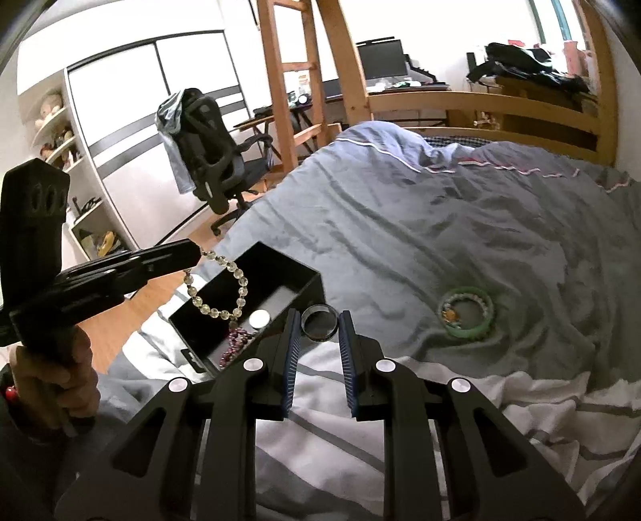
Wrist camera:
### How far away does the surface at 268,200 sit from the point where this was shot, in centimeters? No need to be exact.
Looks like 51 centimeters.

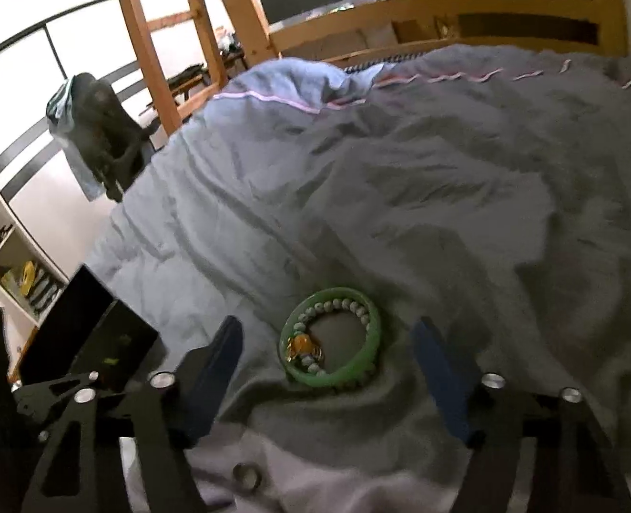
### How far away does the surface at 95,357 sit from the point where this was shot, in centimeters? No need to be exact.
Looks like 20 centimeters.

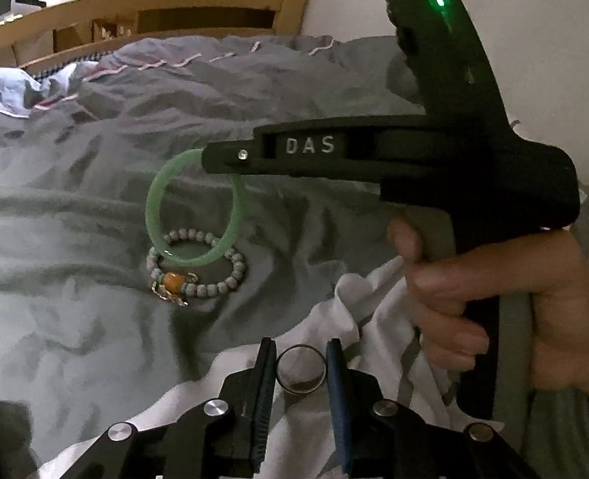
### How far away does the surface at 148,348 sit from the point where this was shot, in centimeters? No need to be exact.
Looks like 16 centimeters.

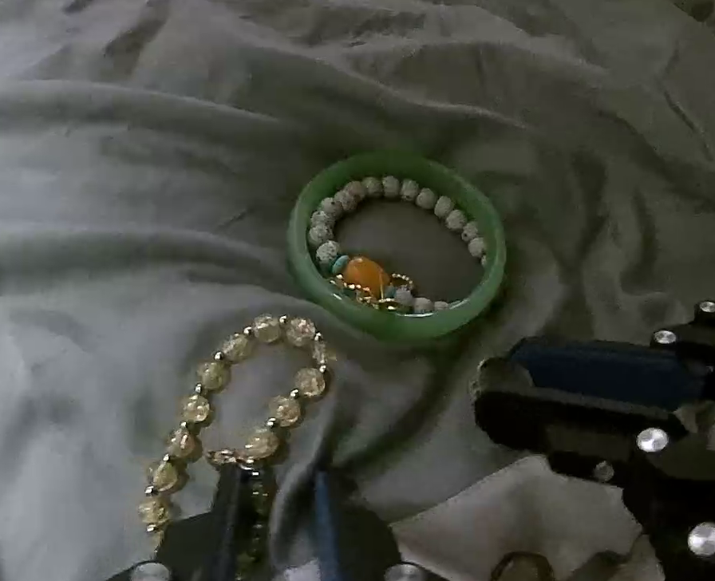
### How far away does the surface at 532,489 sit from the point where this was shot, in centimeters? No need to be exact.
Looks like 12 centimeters.

